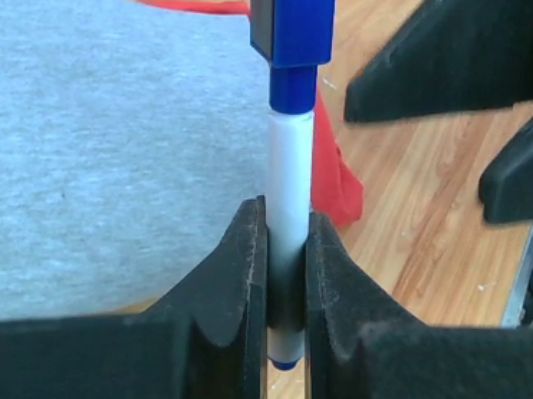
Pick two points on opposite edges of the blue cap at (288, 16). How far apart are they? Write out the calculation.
Physical size ≈ 1.4 cm
Opposite edges: (251, 16), (332, 17)
Size in the image = √((332 - 251)² + (17 - 16)²) = 81 px
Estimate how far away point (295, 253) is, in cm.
11.8
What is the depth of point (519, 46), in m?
0.18
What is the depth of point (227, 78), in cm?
33.1
